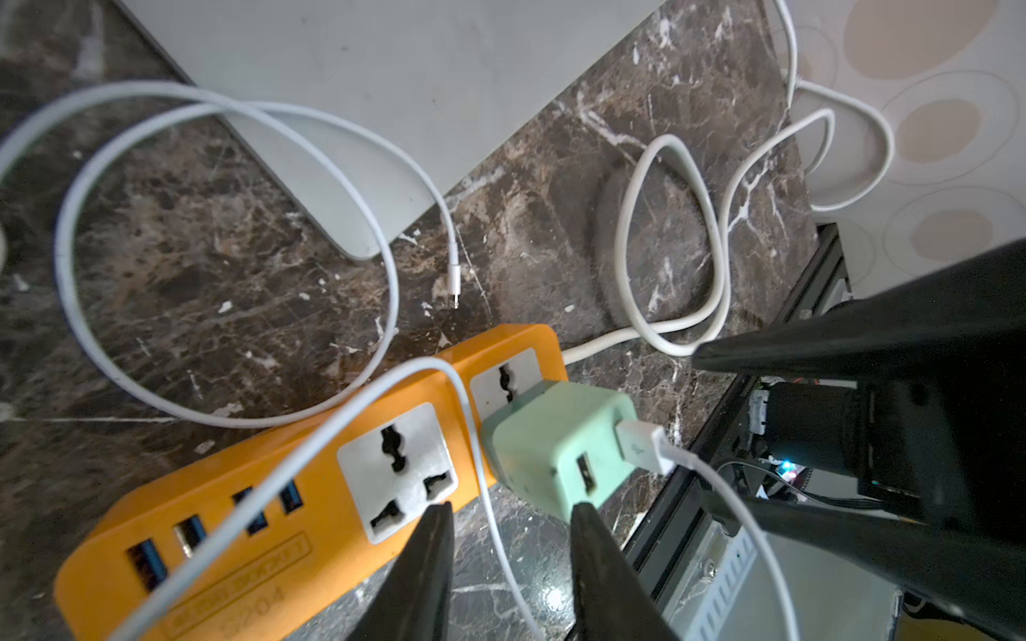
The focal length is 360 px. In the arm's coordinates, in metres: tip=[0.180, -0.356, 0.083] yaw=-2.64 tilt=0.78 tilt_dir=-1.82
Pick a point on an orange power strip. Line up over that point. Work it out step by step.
Orange power strip: pixel (316, 532)
Spot straight below the gripper: (442, 475)
Gap right in the picture ≈ -0.040 m
Gap up in the picture ≈ -0.009 m
Picture right, in the arm's axes = (cos(yaw), sin(yaw)) = (cos(-2.64), sin(-2.64)) = (-0.877, -0.481)
Picture up, in the arm's axes = (-sin(yaw), cos(yaw)) = (0.481, -0.877)
Move = gap right × picture right + gap up × picture up = -0.040 × (-0.877, -0.481) + (-0.009) × (0.481, -0.877) = (0.031, 0.027) m
Goal = tip + move = (0.180, -0.356) + (0.031, 0.027) = (0.211, -0.329) m
Length of the move = √(0.031² + 0.027²) = 0.041 m
Lined up before moving (within 0.02 m)? 0.041 ≥ 0.02, so no
